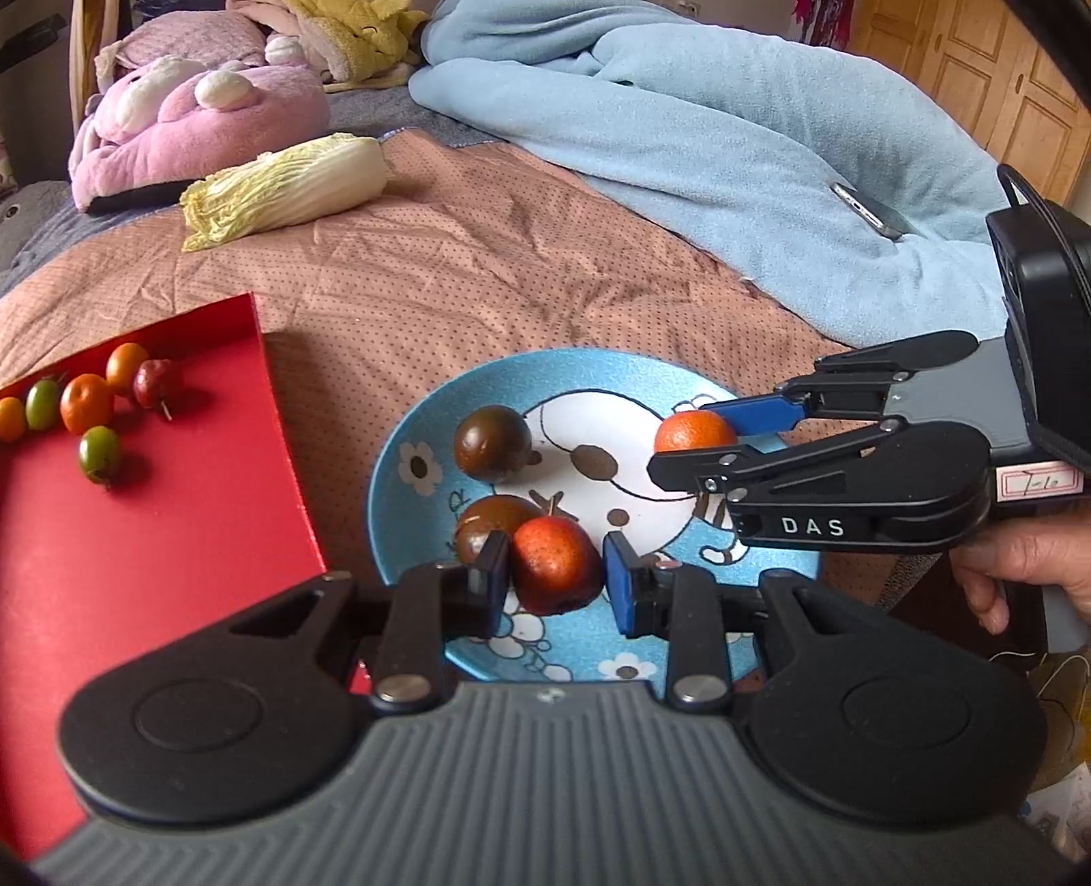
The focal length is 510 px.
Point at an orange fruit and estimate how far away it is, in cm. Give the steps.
Pixel: (699, 429)
Opposite edges: (657, 433), (730, 426)
Apparent size = √((730 − 657)² + (433 − 426)²) = 73 px
True size ≈ 3.5 cm
Depth = focal length × true size ÷ apparent size = 510 × 3.5 ÷ 73 = 24.5 cm
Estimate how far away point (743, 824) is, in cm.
3.5
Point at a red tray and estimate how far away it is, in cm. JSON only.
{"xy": [202, 527], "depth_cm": 19.5}
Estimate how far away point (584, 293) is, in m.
0.37
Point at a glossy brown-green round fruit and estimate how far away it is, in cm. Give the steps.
Pixel: (494, 435)
Opposite edges: (453, 444), (530, 444)
Apparent size = 530 − 453 = 77 px
True size ≈ 3.6 cm
Depth = focal length × true size ÷ apparent size = 510 × 3.6 ÷ 77 = 23.8 cm
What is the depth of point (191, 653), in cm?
5.6
